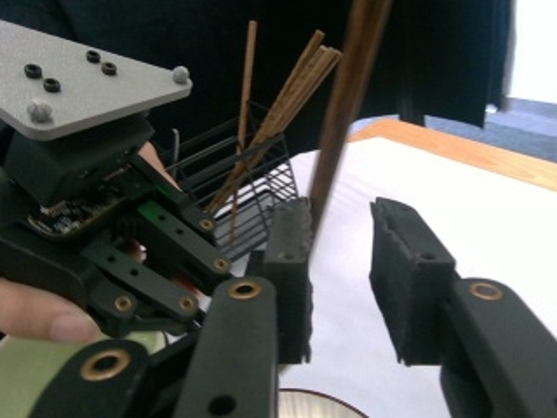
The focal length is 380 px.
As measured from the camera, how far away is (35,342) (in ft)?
0.957

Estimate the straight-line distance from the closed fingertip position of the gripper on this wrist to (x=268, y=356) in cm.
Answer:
6.1

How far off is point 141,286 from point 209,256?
29mm

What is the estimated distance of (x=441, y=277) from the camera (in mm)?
71

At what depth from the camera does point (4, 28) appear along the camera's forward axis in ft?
0.402

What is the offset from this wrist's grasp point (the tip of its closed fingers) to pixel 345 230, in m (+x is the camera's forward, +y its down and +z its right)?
(0.309, 0.018, 0.058)

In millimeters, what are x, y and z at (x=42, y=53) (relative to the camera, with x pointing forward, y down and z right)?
(123, -48, -73)

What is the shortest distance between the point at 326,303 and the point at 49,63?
0.939 feet

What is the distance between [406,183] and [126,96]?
39.4cm

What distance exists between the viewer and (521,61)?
160.6 centimetres

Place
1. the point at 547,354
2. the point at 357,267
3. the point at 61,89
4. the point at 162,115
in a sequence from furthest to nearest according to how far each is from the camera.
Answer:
the point at 162,115 > the point at 357,267 > the point at 61,89 > the point at 547,354

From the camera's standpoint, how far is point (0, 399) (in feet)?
0.865

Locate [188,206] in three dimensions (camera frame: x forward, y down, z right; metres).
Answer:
(0.177, -0.001, -0.041)

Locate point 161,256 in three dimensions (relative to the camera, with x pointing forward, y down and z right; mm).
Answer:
(173, 21, -52)

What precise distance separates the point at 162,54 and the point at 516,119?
1.581 m

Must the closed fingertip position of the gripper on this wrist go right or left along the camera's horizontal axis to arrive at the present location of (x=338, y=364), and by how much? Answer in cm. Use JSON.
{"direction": "right", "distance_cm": 3.0}

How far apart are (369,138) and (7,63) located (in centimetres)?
55.2

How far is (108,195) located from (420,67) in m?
1.542

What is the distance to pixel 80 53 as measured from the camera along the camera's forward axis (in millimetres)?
130

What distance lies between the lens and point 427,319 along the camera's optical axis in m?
0.074

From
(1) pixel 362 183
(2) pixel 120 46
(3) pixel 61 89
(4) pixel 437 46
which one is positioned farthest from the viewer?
(4) pixel 437 46

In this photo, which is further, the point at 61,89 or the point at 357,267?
the point at 357,267

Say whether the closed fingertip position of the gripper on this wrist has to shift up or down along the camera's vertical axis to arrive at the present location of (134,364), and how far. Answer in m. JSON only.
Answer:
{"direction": "down", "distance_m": 0.017}

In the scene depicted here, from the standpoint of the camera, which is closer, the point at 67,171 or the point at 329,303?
the point at 67,171

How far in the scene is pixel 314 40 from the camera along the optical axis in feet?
1.030

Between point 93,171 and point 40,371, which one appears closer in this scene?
point 93,171

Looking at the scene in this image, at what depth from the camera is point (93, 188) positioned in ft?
0.519
